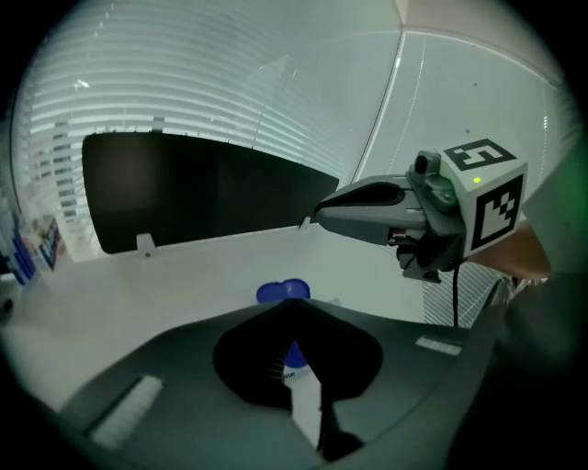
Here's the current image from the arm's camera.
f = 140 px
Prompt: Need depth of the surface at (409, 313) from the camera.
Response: 0.335 meters.

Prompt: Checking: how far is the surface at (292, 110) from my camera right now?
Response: 0.307 meters.

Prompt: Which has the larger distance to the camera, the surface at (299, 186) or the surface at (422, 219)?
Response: The surface at (299, 186).

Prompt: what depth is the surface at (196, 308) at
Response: 0.191 meters.

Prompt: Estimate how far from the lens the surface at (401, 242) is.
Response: 0.099 meters.

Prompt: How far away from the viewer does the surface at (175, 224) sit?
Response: 0.253 meters.

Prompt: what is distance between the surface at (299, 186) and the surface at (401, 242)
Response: 0.412 meters.

